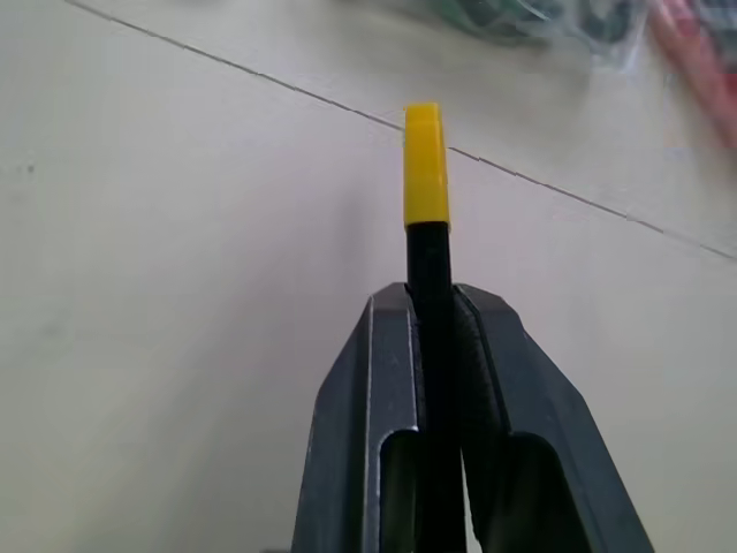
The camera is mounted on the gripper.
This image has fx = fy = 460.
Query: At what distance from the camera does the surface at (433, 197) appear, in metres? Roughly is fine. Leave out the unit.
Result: 0.09
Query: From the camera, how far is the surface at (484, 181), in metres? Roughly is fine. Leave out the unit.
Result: 0.22
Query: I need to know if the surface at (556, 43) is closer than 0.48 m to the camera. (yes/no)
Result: Yes.
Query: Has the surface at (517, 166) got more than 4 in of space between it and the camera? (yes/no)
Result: Yes.
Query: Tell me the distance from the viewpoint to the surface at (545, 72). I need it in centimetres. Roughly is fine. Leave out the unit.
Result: 28
